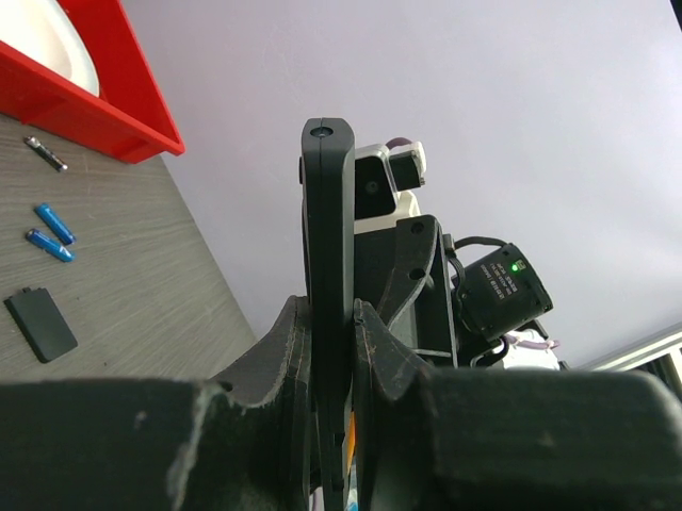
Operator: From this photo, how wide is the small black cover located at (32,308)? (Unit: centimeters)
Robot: About 3.4 cm.
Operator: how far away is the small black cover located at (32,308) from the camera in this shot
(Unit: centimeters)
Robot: Looks like 32.2 cm.
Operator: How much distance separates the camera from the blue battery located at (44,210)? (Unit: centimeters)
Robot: It's about 37.9 cm away.
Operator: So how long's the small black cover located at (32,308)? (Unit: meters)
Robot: Around 0.057 m, longest side.
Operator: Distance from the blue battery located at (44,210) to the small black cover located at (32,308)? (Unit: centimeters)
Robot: About 10.5 cm, straight-line.
